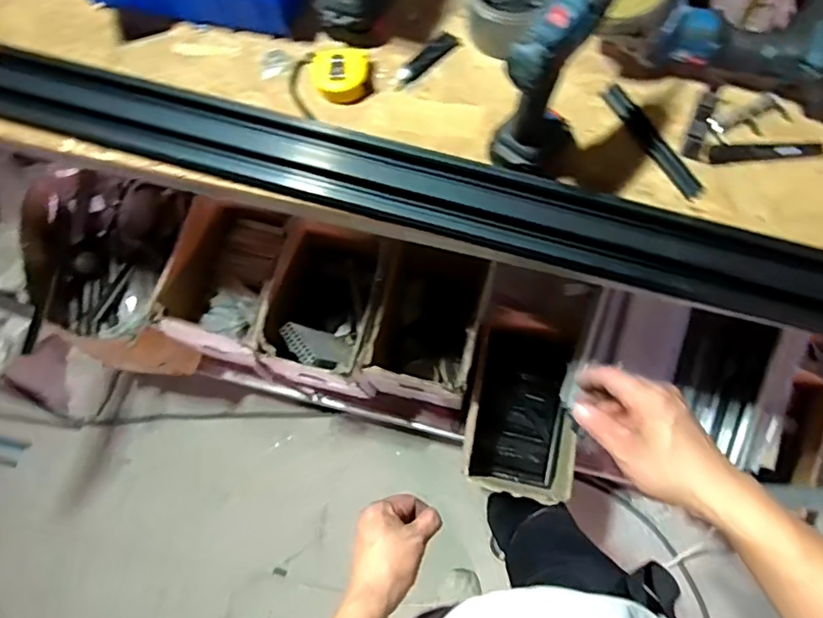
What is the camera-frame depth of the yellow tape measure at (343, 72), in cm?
70.8
